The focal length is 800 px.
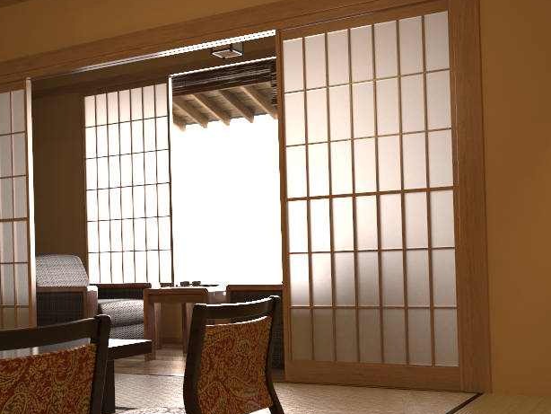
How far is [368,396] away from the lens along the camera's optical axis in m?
3.80

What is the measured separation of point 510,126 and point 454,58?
0.44 m

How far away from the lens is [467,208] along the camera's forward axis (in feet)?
12.8

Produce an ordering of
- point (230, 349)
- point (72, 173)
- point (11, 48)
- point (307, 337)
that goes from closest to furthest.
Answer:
point (230, 349) → point (11, 48) → point (307, 337) → point (72, 173)

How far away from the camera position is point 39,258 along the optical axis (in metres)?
6.05

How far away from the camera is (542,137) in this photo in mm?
3772

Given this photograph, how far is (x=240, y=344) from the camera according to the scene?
7.87 ft

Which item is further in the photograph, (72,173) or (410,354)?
(72,173)

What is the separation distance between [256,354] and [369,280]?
4.58m

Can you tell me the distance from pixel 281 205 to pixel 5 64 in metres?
2.32

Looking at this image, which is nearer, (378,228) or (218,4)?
(378,228)

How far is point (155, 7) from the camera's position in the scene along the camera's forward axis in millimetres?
4853

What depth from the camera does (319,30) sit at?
14.3 feet

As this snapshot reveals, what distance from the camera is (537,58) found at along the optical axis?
150 inches

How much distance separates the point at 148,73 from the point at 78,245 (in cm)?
170

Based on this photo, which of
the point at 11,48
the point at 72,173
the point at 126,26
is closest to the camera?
the point at 126,26

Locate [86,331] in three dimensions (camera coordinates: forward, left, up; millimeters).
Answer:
(1773, 428, -282)

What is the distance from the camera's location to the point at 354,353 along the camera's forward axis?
21.4 feet

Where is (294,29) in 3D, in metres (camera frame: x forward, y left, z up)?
(4.44, -0.10, 0.97)

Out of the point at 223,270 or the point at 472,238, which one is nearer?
the point at 472,238

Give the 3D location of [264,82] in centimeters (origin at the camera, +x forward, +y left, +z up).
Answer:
(648, 9, 100)

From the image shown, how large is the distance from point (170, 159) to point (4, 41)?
181 centimetres

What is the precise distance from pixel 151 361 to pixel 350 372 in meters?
1.76
